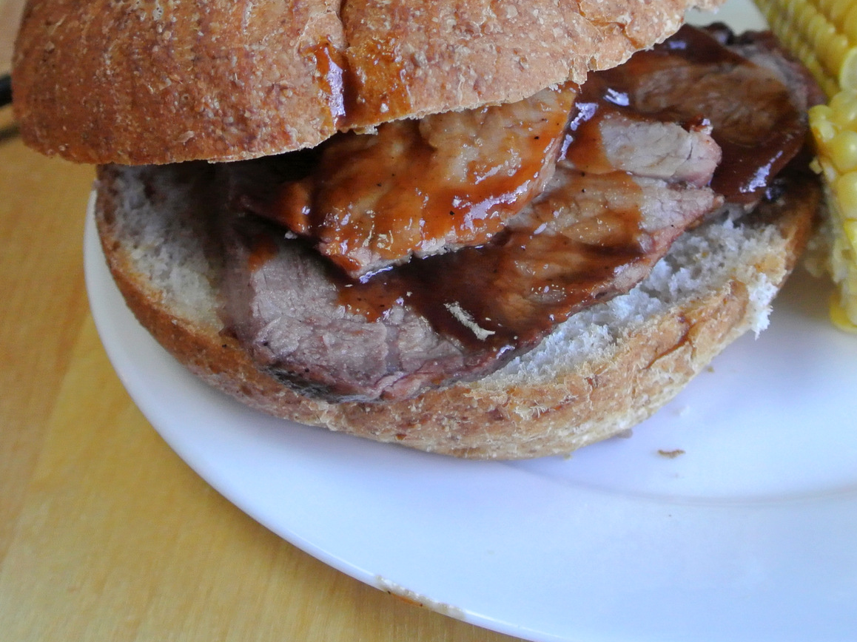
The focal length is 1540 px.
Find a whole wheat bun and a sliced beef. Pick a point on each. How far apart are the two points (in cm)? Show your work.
Whole wheat bun: pixel (499, 402), depth ≈ 22.7 cm
Sliced beef: pixel (503, 199), depth ≈ 23.5 cm
Offset in the image plane ≈ 3.0 cm
Depth offset = 23.5 − 22.7 = 0.8 cm
Total distance = √(offset in the image plane² + depth offset²) = √(3.0² + 0.8²) = 3.1 cm
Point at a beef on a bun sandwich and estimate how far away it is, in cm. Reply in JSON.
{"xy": [428, 129], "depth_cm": 23.7}
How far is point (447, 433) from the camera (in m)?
0.229
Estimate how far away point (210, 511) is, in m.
0.239
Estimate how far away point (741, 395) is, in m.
0.253
